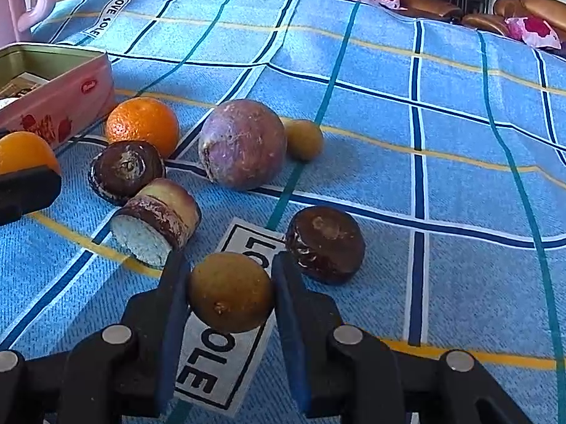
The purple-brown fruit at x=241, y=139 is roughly 5 centimeters across.
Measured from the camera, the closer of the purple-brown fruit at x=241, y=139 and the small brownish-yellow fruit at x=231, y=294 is the small brownish-yellow fruit.
